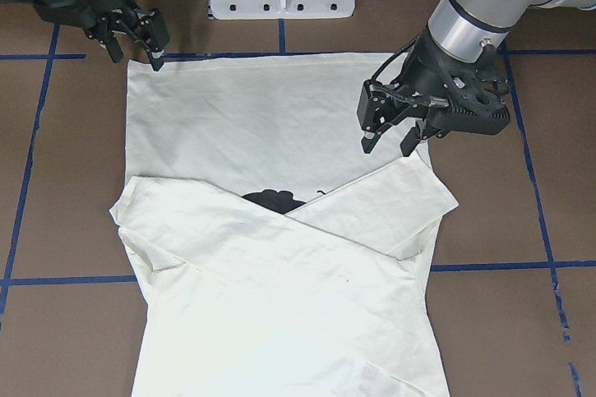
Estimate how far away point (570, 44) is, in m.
1.04
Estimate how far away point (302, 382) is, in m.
0.77
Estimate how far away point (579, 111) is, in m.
0.97
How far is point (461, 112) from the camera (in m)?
0.55
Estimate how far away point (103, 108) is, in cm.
93.4
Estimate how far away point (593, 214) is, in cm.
89.6
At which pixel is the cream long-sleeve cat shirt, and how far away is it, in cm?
(279, 291), 81.6 cm
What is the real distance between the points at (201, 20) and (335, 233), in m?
0.47
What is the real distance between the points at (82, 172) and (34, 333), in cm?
25.0
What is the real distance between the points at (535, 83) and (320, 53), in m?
0.39
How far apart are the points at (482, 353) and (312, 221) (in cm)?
30.9
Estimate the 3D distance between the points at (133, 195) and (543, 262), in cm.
62.8
